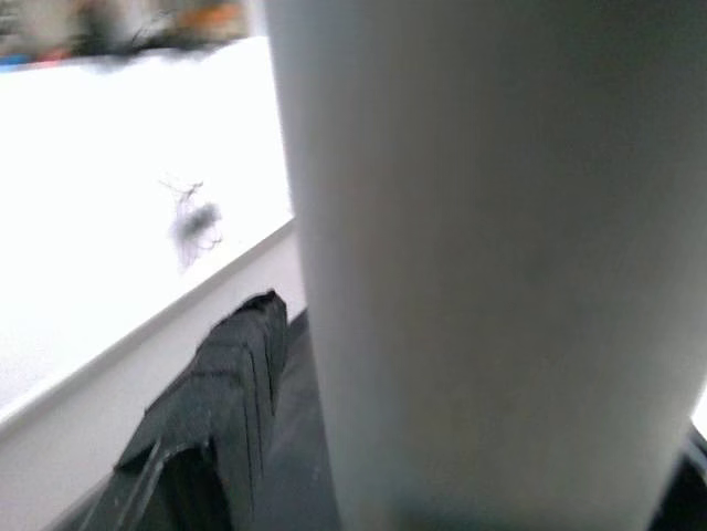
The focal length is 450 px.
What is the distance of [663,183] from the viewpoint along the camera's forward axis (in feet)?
0.14

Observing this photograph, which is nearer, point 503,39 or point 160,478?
point 503,39

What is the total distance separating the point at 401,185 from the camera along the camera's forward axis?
4.1 cm

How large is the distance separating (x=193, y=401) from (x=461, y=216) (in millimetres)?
50

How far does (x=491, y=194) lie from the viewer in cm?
4.4

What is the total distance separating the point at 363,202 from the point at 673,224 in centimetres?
3.2

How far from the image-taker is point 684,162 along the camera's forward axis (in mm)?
43

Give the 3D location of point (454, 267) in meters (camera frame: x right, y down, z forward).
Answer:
(0.010, 0.001, 0.046)

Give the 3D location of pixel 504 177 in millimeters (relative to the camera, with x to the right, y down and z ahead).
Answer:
(15, -8, 44)

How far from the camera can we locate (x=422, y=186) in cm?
4.2

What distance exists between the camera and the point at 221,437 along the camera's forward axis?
0.06 m

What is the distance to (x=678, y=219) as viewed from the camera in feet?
0.15

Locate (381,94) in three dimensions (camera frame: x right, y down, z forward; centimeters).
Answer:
(0.3, -2.0, 5.5)

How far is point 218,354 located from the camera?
0.293 feet

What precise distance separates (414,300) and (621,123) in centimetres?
2.6

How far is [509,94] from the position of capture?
0.134ft

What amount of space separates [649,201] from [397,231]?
0.03 meters
